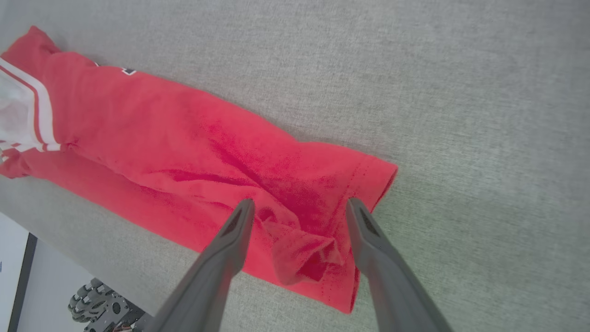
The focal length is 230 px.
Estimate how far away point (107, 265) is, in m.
0.22
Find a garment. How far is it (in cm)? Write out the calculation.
Pixel: (130, 137)
Opposite edges: (157, 233), (210, 94)
Size in pixels = √((210 - 157)² + (233 - 94)²) = 149 px
Physical size ≈ 11.6 cm
Distance from the camera = focal length × physical size / size in pixels = 230 × 11.6 / 149 = 17.9 cm
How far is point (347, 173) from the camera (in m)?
0.12
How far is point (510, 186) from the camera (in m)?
0.12
